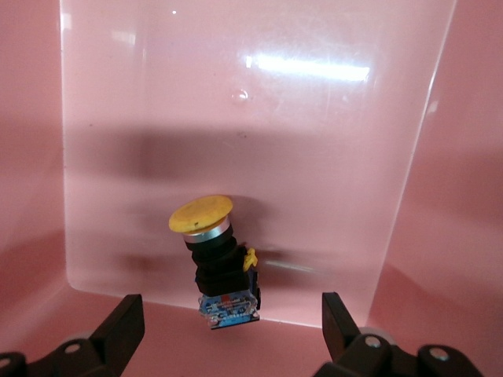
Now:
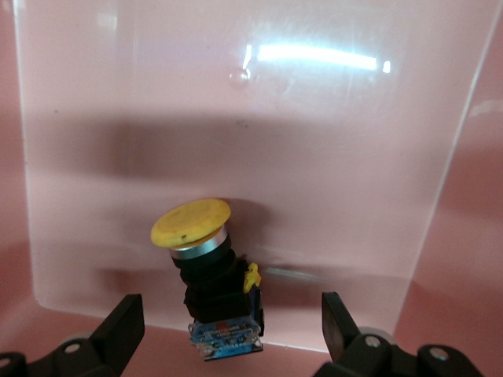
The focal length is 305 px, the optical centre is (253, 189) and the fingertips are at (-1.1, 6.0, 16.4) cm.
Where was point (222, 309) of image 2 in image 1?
[226, 284]
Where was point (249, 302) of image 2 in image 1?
[248, 279]
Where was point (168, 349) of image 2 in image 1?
[181, 323]
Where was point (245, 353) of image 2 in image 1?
[245, 322]
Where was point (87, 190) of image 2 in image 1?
[114, 189]
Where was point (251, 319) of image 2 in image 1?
[250, 293]
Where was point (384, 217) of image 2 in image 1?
[359, 212]
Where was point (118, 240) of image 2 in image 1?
[140, 230]
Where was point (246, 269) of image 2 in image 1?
[245, 253]
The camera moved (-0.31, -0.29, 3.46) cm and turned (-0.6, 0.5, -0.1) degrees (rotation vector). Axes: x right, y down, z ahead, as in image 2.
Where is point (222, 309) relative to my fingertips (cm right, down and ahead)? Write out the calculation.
Same point in image 1: (226, 284)
Lens distortion: small
Without the rotation = (226, 284) rotated by (0.6, -0.5, 0.1) degrees = (223, 281)
Disparity in y = 281 − 309 = -28 px
Pixels from centre = 281 − 189 = 92 px
Depth = (focal length × move down − pixels from centre × move ahead) / disparity = (305 × (-0.29) − 92 × 3.46) / (-28) = (-88.45 − 318.32) / (-28) = -406.77 / (-28) = 14.5 cm
Right of the camera = (x − centre x) × depth / focal length = (222 − 253) × 14.5 / 305 = -1.5 cm
Down from the camera = (y − centre y) × depth / focal length = (309 − 189) × 14.5 / 305 = 5.7 cm
Offset = (right, down, depth) − fingertips = (-1.5, 5.7, 14.5) − (-1.1, 6.0, 16.4) = (-0.4, -0.3, -1.9) cm
Between the fingers? yes
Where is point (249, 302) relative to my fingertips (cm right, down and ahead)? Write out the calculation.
Same point in image 1: (248, 279)
Lens distortion: small
Without the rotation = (248, 279) rotated by (0.6, -0.5, 0.1) degrees = (245, 276)
Disparity in y = 276 − 302 = -26 px
Pixels from centre = 276 − 189 = 87 px
Depth = (focal length × move down − pixels from centre × move ahead) / disparity = (305 × (-0.29) − 87 × 3.46) / (-26) = (-88.45 − 301.02) / (-26) = -389.47 / (-26) = 15.0 cm
Right of the camera = (x − centre x) × depth / focal length = (249 − 253) × 15.0 / 305 = -0.2 cm
Down from the camera = (y − centre y) × depth / focal length = (302 − 189) × 15.0 / 305 = 5.6 cm
Offset = (right, down, depth) − fingertips = (-0.2, 5.6, 15.0) − (-1.1, 6.0, 16.4) = (0.9, -0.4, -1.4) cm
Between the fingers? yes
